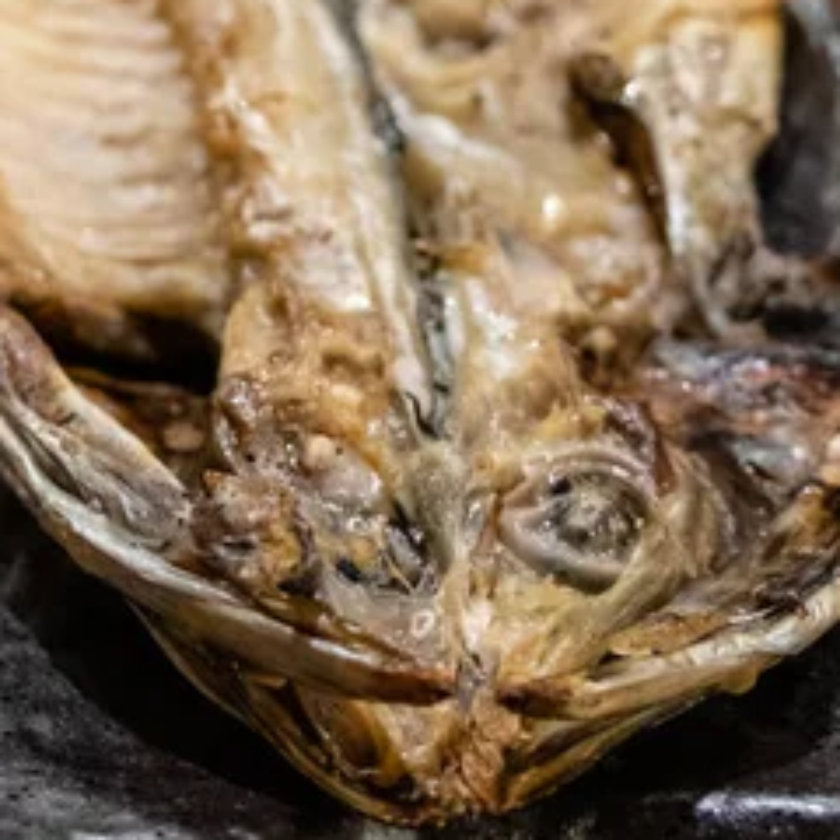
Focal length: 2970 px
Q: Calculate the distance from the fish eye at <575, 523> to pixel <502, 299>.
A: 3.6 cm
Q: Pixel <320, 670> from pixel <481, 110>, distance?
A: 10.3 cm
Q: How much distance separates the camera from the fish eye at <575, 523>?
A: 35.9 cm
